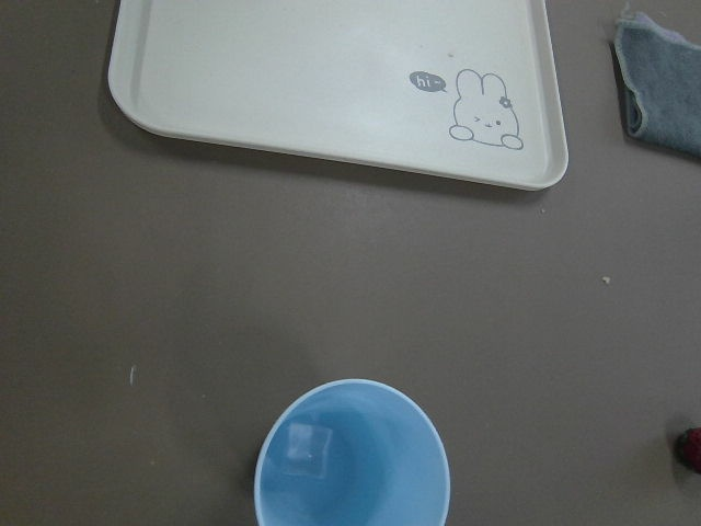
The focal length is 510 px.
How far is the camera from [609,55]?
0.437m

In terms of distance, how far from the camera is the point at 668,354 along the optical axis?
359 millimetres

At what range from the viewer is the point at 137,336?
26.2cm

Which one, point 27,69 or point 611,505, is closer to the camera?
point 27,69

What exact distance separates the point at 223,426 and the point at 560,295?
0.233 metres

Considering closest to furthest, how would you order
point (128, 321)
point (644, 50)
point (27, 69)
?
point (128, 321) → point (27, 69) → point (644, 50)

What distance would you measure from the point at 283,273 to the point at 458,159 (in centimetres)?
14.9

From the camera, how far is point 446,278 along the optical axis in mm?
325

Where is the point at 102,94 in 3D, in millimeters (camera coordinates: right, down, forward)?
(-144, -99, 294)

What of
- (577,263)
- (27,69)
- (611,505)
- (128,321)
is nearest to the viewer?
(128,321)

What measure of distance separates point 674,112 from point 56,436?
492mm

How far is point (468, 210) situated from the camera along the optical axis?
34.5cm

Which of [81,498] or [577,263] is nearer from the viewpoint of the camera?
[81,498]

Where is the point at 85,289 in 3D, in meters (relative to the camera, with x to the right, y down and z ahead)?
(-0.136, 0.012, 0.261)

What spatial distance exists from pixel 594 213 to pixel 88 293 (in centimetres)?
34.0

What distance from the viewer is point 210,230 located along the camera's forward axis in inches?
11.39

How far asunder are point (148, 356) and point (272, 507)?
97 mm

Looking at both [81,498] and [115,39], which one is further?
[115,39]

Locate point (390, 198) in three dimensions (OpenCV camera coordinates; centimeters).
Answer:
(2.6, -4.3, 33.0)

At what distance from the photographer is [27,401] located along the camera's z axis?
23.9 centimetres

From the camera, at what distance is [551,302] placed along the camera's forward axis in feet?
1.125

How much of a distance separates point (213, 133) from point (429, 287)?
0.528 feet

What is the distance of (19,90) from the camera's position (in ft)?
0.921
